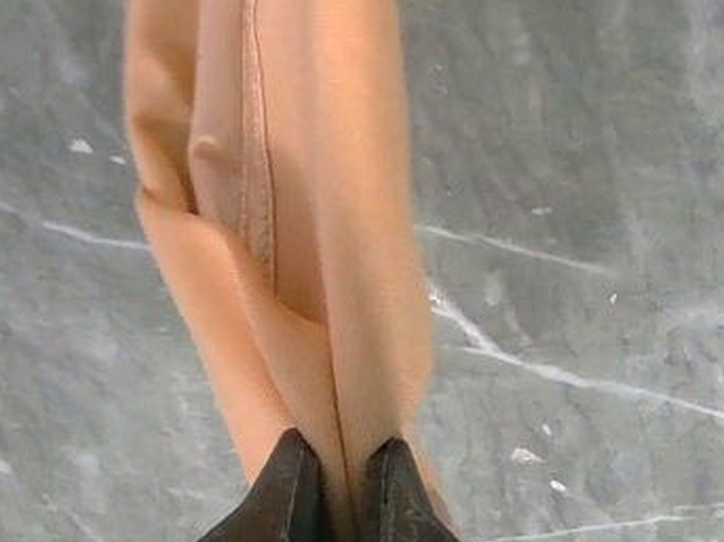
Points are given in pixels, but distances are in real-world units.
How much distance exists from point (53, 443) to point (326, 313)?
161 mm

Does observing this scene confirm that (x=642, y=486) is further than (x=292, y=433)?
Yes

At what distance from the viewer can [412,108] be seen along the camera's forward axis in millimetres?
229

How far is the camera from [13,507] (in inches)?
10.94

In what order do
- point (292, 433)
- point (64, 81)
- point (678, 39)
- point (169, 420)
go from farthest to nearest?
point (169, 420), point (64, 81), point (678, 39), point (292, 433)

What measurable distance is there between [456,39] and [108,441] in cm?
15.0

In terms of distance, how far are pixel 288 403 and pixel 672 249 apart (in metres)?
0.129

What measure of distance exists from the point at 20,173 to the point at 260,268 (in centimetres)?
12.8

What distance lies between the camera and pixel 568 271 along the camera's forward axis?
0.233m

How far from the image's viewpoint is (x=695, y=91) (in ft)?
0.713

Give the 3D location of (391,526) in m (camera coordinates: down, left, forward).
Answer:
(0.028, -0.003, 0.098)

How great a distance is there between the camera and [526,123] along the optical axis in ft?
0.740

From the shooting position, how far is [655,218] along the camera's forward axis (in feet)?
0.742

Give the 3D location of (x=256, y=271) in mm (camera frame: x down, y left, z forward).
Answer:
(0, 17, 149)

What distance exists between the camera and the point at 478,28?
8.73 inches

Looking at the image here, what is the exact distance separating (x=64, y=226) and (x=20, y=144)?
24mm

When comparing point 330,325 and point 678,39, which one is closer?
point 330,325

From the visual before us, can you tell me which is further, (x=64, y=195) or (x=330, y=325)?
(x=64, y=195)

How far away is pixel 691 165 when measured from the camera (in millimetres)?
222

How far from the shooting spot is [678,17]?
0.214 metres

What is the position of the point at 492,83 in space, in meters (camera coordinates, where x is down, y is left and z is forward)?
(-0.045, -0.032, 0.224)

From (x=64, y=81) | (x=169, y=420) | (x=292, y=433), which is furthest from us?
(x=169, y=420)
